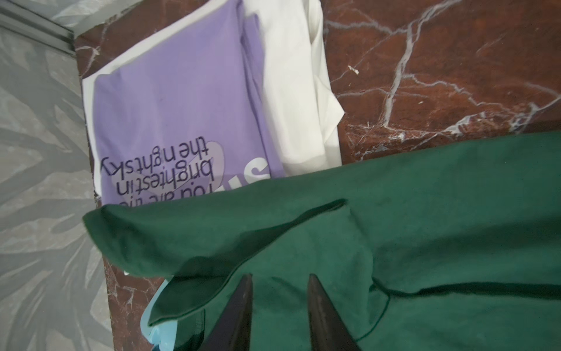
The white t-shirt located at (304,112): lateral and vertical shift needed to align the TCP in cm?
Answer: right: 2.5, then up: 5.5
What lateral correction lines the TCP up with the green cloth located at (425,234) in cm?
Answer: right: 12.7
What's the remaining forward stroke to the white t-shirt in cm? Leave out the unit.
Answer: 11.9
Does the TCP fall short of the green cloth after 10 cm along its heading? (yes/no)
Answer: No.
